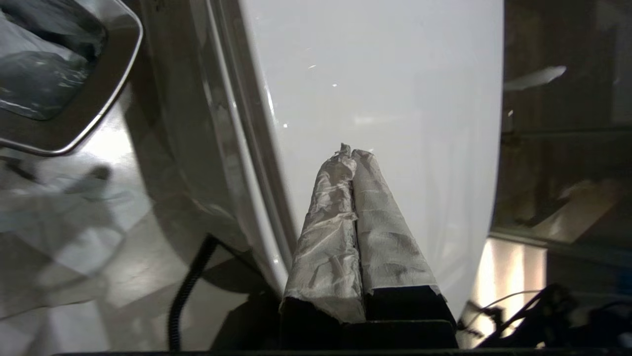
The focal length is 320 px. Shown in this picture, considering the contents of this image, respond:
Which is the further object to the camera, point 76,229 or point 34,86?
point 76,229

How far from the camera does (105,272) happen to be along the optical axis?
1.905 feet

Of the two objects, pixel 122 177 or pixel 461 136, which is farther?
pixel 122 177

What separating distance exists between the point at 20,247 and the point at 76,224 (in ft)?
0.260

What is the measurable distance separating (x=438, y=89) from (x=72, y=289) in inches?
26.06

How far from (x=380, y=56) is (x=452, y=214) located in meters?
0.221

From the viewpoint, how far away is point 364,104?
316 millimetres

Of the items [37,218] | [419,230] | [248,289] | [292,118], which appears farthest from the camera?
[248,289]

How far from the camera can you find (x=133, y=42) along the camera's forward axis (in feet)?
1.066

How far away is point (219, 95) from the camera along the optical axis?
0.864ft

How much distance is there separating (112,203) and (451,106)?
0.580 m

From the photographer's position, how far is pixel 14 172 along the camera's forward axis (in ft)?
1.597

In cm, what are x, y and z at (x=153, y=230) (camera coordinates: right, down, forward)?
(-32.0, 9.4, 62.4)

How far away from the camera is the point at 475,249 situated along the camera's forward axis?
456mm

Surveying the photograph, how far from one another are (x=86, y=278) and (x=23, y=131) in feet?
1.217

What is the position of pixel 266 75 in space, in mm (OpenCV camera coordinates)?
(-40, -84, 254)

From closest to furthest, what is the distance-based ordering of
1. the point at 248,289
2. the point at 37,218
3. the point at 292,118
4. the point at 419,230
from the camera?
the point at 292,118, the point at 419,230, the point at 37,218, the point at 248,289

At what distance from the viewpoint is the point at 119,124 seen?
0.587 m

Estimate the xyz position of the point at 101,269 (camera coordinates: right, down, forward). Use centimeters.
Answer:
(-39.0, 15.8, 57.6)

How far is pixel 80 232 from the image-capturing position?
551mm

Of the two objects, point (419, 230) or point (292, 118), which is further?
point (419, 230)

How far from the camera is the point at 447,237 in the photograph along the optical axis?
16.16 inches

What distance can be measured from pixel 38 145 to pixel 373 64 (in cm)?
32.8
